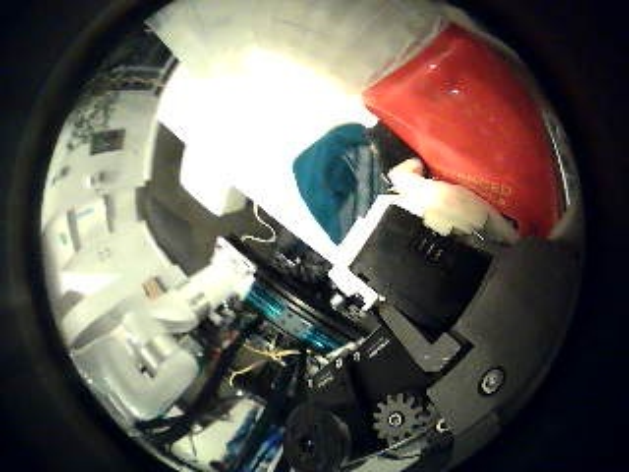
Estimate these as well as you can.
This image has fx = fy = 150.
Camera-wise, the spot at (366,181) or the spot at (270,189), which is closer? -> the spot at (366,181)
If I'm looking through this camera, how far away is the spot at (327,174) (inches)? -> about 8.5 inches
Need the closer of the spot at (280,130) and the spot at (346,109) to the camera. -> the spot at (346,109)
